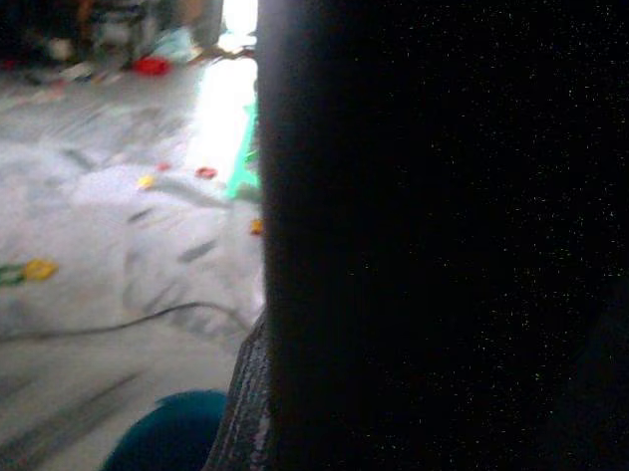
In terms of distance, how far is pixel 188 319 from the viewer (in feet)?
3.401

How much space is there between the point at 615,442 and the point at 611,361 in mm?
13

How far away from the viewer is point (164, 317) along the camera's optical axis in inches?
40.53

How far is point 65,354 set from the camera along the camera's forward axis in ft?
2.975

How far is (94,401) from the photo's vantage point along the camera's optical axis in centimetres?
84.6

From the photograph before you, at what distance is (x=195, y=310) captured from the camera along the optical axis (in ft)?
3.492

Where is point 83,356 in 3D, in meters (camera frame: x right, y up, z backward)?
(-0.520, -0.273, -0.909)

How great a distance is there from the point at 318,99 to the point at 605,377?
56 millimetres

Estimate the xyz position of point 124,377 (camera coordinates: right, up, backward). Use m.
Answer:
(-0.418, -0.313, -0.889)

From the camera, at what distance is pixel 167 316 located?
103.4 cm

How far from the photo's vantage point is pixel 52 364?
0.886 meters

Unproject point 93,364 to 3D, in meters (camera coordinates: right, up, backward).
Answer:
(-0.492, -0.288, -0.899)

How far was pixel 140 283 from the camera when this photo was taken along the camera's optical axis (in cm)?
110.7

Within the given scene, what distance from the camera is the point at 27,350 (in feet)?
2.957
